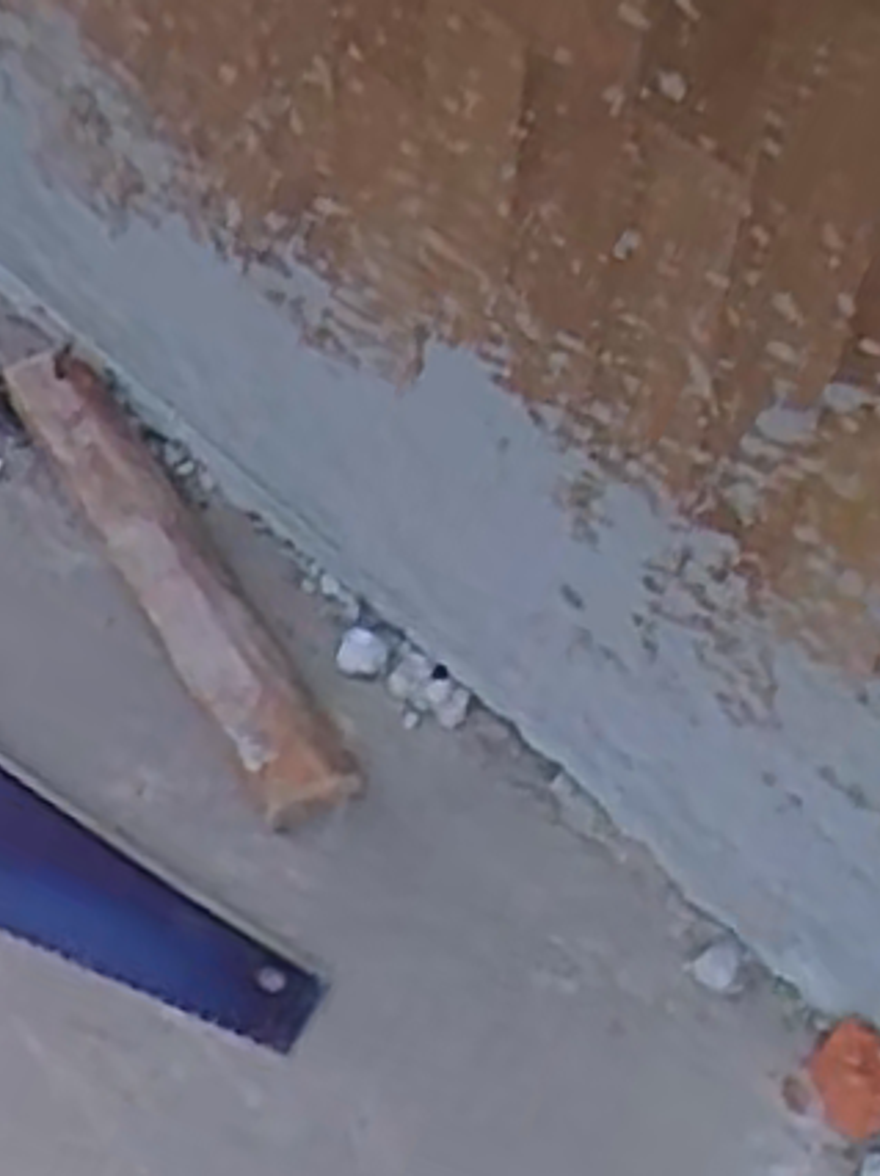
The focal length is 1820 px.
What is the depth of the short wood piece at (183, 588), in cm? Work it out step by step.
Edges: (41, 352), (322, 810)
Actual span ≈ 30.6 cm
Span in the image = sqrt((322 - 41)^2 + (810 - 352)^2) = 537 px
Distance from the camera = focal length * actual span / span in the image = 1820 * 30.6 / 537 = 103.7 cm
